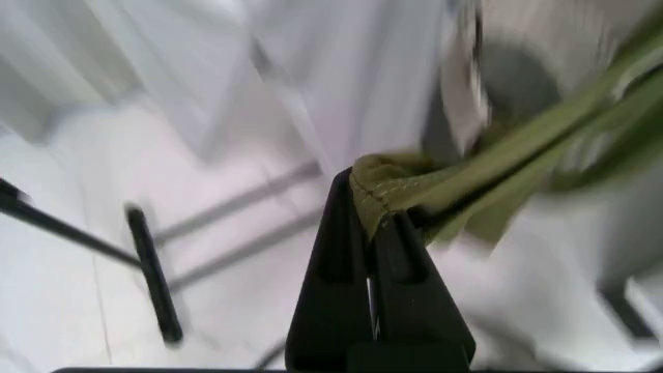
point (40, 133) range from camera = 106.9 cm
depth to point (109, 155) = 104.0 cm
point (168, 275) distance from point (284, 316) = 32.9 cm
depth of point (168, 275) = 89.0 cm
estimated 3D distance, point (109, 155) to point (40, 133) = 25.4 cm
